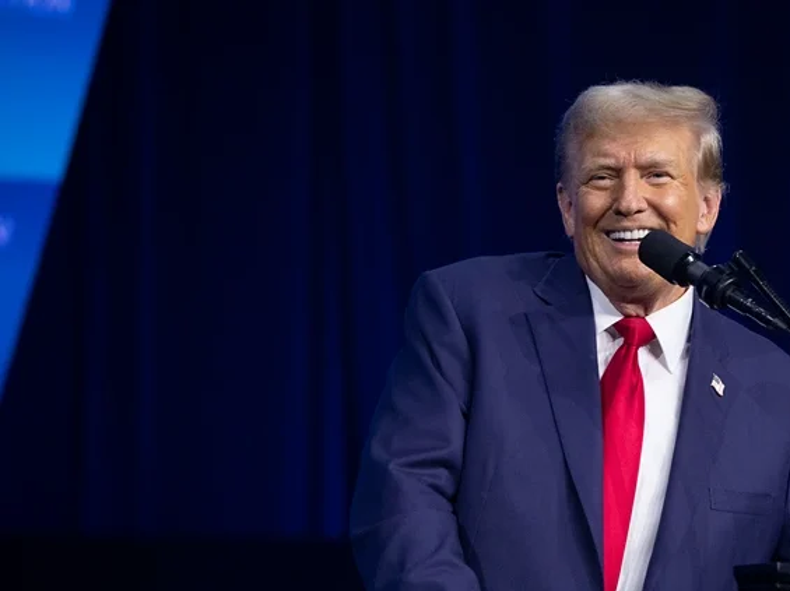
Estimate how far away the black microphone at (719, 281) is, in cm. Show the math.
Edge pixels: (642, 240), (785, 330)
True size parallel to the image plane ≈ 19.2 cm
Apparent size = √((785 − 642)² + (330 − 240)²) = 169 px
Focal length ≈ 8990 px
Depth = focal length × true size ÷ apparent size = 8990 × 19.2 ÷ 169 = 1021.3 cm
